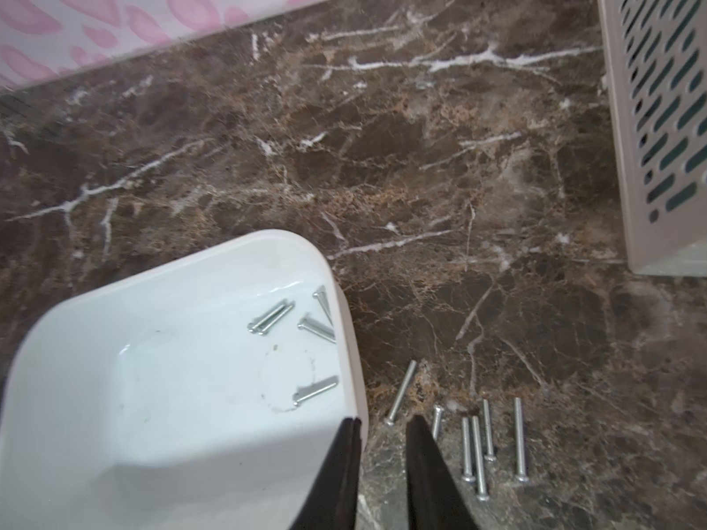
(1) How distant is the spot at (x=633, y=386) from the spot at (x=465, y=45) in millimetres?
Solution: 284 mm
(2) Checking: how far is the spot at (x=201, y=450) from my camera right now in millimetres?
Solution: 241 mm
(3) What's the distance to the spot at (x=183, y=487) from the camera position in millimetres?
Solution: 238 mm
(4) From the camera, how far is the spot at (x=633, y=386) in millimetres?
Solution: 167 mm
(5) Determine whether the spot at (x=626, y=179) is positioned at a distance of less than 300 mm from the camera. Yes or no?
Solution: Yes
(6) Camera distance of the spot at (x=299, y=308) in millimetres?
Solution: 247 mm
